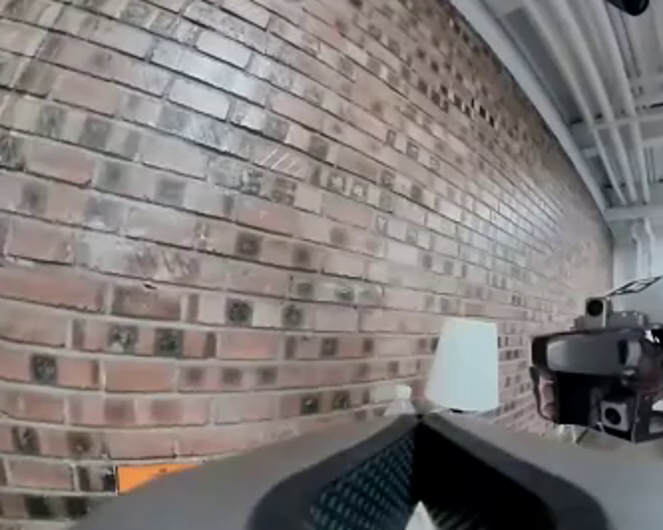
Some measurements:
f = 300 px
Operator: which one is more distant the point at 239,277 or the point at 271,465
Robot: The point at 239,277.
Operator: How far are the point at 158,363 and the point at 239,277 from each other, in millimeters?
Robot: 210 mm.
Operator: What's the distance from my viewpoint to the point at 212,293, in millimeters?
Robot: 552 mm.
